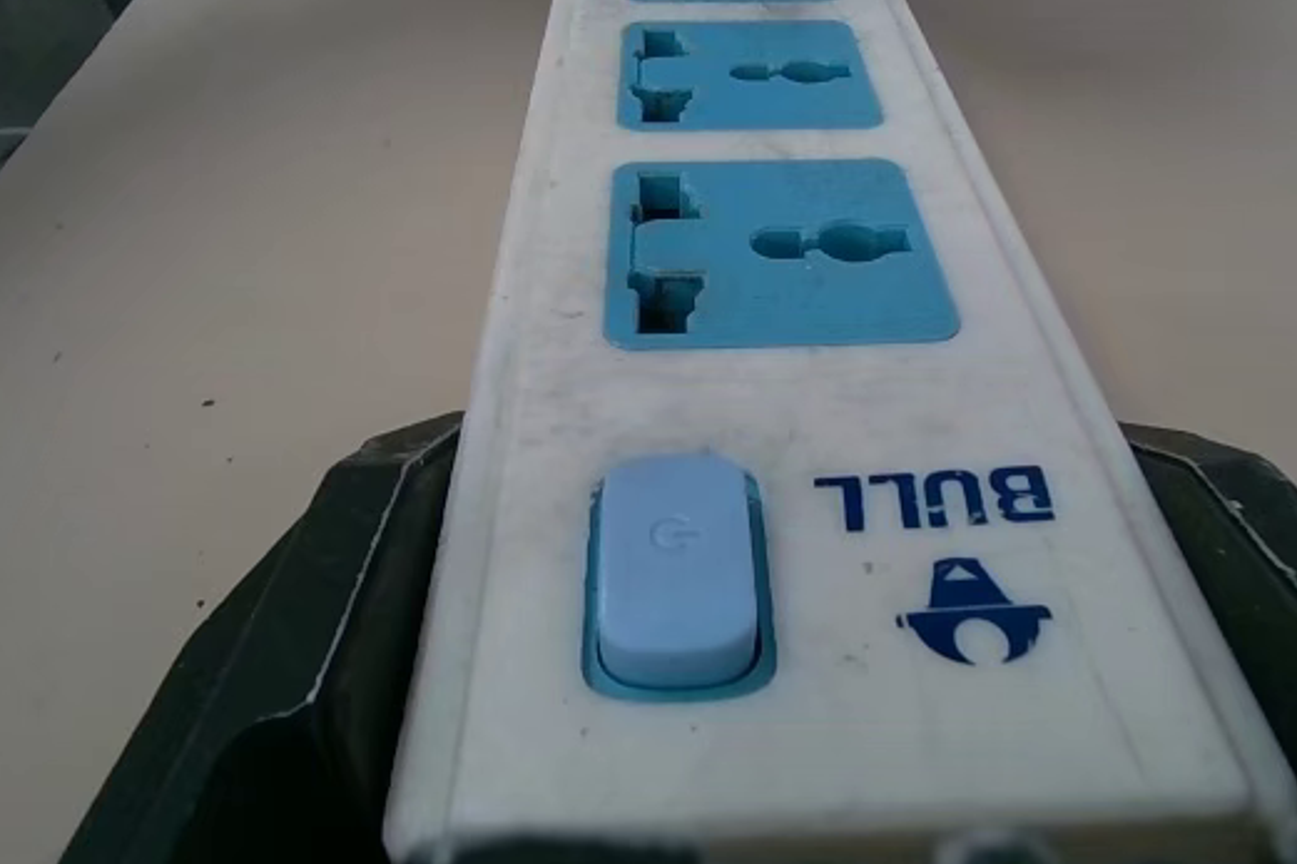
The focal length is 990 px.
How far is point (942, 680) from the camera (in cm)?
6.2
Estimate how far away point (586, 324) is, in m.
0.089
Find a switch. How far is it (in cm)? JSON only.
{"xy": [673, 554], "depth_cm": 6.6}
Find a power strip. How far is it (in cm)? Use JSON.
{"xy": [812, 571], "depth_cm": 6.8}
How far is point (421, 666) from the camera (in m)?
0.065
